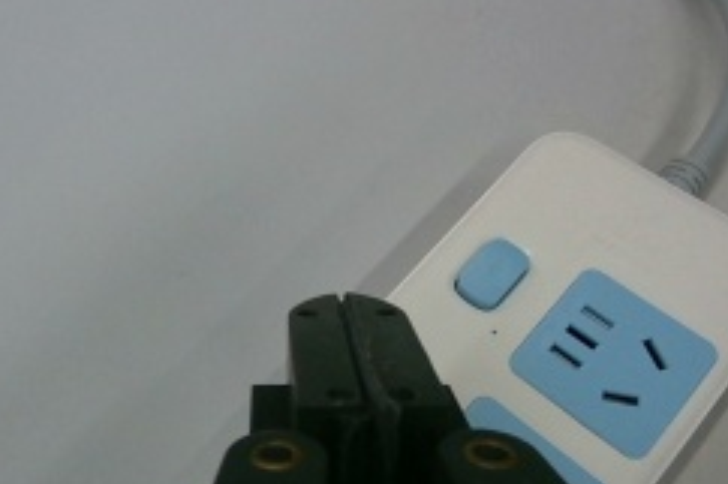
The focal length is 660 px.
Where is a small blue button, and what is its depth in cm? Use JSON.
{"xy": [494, 269], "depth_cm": 16.1}
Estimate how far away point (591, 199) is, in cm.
16.9
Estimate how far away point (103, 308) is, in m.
0.20
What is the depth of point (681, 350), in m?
0.15
